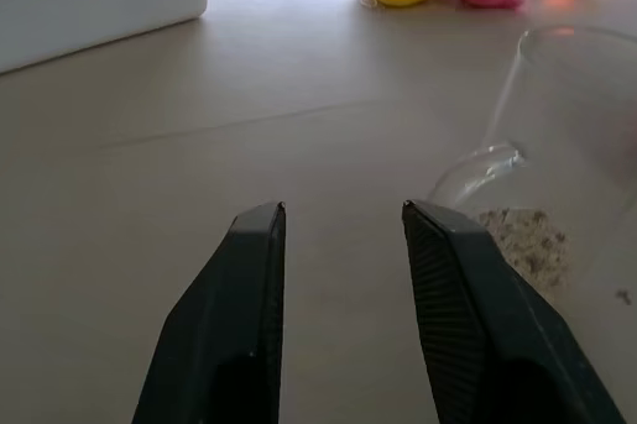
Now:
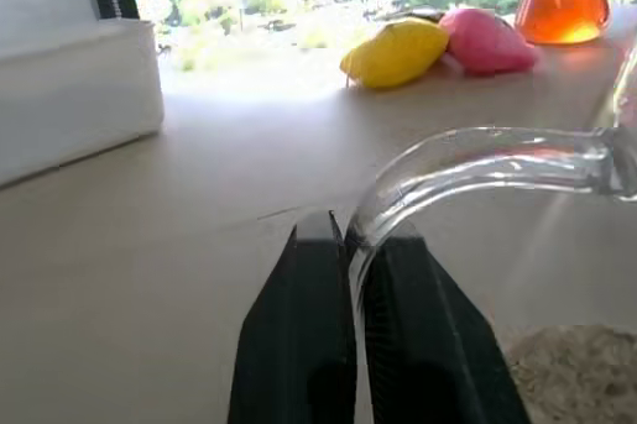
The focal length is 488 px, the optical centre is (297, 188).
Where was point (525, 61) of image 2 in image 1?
[515, 1]
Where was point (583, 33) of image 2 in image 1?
out of view
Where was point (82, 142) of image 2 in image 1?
[143, 23]
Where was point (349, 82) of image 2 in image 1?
out of view
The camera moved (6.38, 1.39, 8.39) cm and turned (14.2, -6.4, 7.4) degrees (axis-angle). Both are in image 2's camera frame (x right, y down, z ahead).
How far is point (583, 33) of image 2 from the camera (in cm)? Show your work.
Match in image 1: out of view, so can't triangulate
Depth: about 53.0 cm
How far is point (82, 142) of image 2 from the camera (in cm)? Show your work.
Match in image 1: (143, 23)
Lens distortion: small
With the camera's turn undone = (143, 23) rotated by (-14.2, 6.4, -7.4) degrees = (196, 168)
Disparity in x = 196 - 82 = 114 px
Pixels from centre = 196 - 297 = -101 px
Depth = (focal length * move right - pixels from centre * move ahead) / disparity = (488 * 6.38 - (-101) * 8.39) / 114 = (3113.44 - (-847.39)) / 114 = 3960.83 / 114 = 34.7 cm
